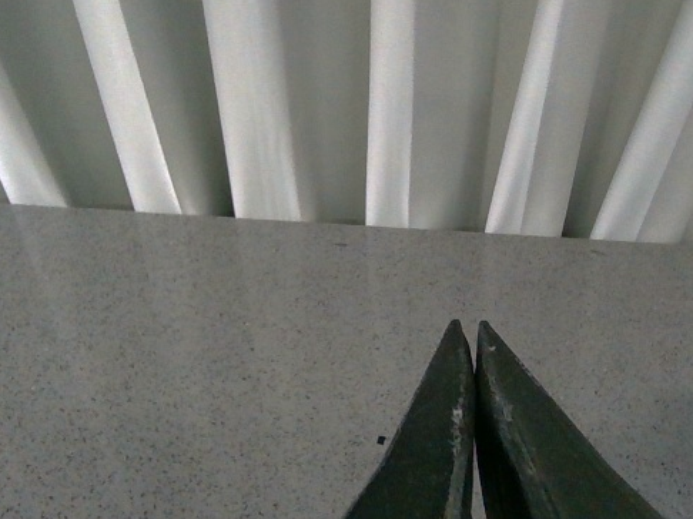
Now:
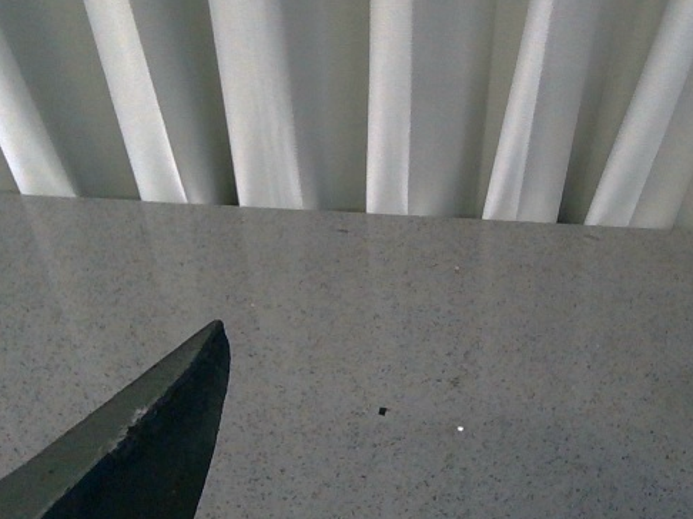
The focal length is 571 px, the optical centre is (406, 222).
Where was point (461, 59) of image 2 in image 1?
[464, 68]
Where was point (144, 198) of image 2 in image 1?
[137, 209]
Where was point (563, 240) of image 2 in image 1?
[569, 255]
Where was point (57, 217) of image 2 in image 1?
[47, 228]
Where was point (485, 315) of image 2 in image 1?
hidden
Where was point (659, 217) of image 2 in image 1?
[667, 231]
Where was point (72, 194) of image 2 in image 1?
[62, 204]
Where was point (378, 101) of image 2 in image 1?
[378, 112]
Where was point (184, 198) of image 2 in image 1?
[178, 209]
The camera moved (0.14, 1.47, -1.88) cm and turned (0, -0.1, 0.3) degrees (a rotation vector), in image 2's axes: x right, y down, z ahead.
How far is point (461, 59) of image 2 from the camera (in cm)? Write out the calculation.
In image 1: (464, 68)
Lens distortion: small
Without the rotation = (464, 68) rotated by (0, 0.1, -0.3) degrees = (464, 68)
Parallax in y = 68 - 59 = 9 px, too small to triangulate
Estimated depth ≈ 56.6 cm
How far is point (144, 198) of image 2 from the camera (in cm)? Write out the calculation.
In image 1: (137, 209)
Lens distortion: small
Without the rotation = (137, 209) rotated by (0, 0.1, -0.3) degrees = (138, 210)
Parallax in y = 210 - 198 = 12 px
Pixels from centre = 210 - 222 = -12 px
Depth = (focal length · move down - pixels from centre · move ahead) / parallax = (571 · 1.47 - (-12) · (-1.88)) / 12 = (839.37 - 22.56) / 12 = 816.81 / 12 = 68.1 cm
